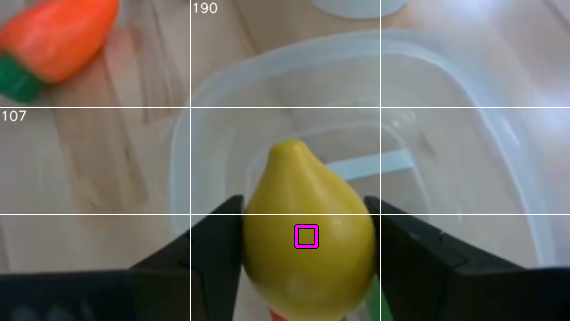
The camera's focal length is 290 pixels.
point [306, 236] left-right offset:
left by 0.4 centimetres
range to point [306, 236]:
7.9 centimetres
